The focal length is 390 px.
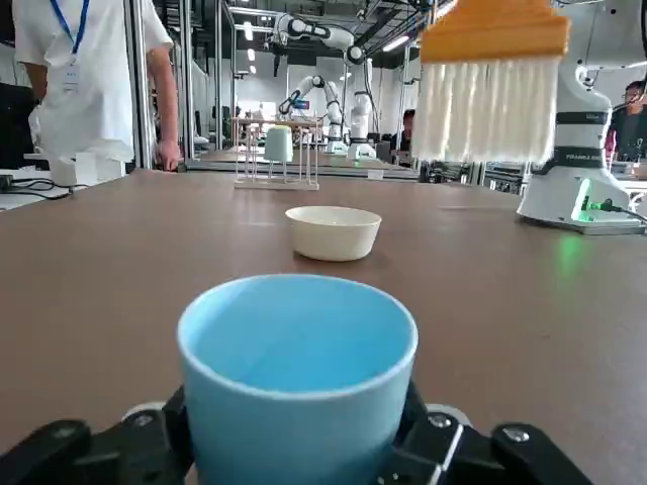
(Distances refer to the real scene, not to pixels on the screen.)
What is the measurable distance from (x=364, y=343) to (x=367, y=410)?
0.167 feet

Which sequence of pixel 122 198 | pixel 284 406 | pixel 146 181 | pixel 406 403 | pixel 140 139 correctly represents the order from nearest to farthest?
pixel 284 406, pixel 406 403, pixel 122 198, pixel 146 181, pixel 140 139

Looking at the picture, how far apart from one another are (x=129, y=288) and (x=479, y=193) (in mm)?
1078

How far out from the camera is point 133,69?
122.1cm

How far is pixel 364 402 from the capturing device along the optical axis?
0.297ft

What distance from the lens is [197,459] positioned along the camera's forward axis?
107 millimetres

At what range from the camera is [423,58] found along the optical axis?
13.54 inches

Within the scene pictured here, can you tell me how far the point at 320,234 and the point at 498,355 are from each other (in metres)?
0.233

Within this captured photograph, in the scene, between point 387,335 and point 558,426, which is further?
point 558,426

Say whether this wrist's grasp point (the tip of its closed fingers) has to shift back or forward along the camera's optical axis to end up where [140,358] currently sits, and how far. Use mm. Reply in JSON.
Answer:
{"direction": "forward", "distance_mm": 89}

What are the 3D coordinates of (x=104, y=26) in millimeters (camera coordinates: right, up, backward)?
(-660, 663, -1163)

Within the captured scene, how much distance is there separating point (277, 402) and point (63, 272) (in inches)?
15.16

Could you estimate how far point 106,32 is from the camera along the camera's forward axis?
1.169 meters

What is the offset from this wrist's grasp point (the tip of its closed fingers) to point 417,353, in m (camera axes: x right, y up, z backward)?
(0.072, -0.022, -0.114)

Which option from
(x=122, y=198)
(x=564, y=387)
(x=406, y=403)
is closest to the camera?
(x=406, y=403)

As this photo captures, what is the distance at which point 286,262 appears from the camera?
45.0cm

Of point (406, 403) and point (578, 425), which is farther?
point (578, 425)

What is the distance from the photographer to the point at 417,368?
25.2cm

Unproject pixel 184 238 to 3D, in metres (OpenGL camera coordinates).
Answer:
(-0.186, 0.012, -0.518)

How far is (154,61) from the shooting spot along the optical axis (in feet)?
4.428

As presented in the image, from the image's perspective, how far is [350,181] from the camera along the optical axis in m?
1.364

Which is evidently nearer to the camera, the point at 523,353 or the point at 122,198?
the point at 523,353

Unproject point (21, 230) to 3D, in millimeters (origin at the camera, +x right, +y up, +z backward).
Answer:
(-402, 23, -515)

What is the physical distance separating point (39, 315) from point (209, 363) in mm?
237

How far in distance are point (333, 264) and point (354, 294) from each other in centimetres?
30.6

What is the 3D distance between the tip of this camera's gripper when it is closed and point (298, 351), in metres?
0.010

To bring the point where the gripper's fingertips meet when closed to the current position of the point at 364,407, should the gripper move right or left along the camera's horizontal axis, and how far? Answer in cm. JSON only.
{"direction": "right", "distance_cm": 1.7}
